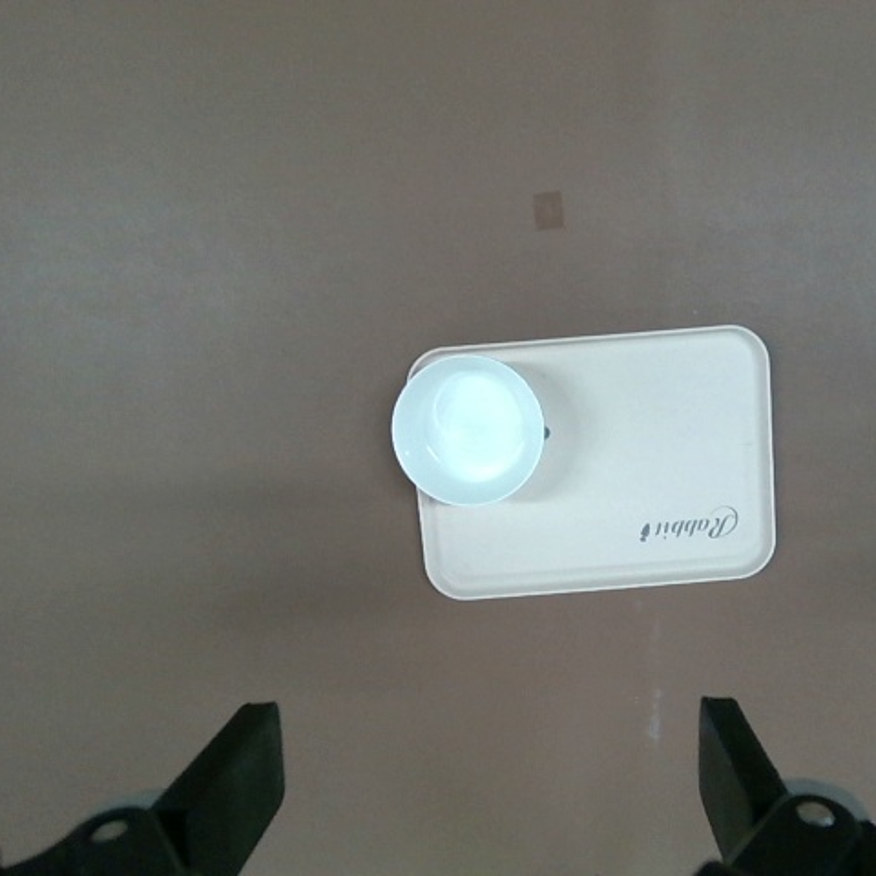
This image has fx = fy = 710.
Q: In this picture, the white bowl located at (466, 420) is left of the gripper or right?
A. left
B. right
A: A
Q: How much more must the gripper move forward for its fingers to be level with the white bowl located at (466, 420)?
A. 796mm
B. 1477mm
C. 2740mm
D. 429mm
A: D
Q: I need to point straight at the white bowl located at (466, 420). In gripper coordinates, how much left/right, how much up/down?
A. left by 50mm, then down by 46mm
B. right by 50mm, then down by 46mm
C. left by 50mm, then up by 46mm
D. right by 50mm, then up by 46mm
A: C
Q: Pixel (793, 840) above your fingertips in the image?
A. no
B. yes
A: A
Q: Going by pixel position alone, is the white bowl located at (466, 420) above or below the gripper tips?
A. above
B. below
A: A
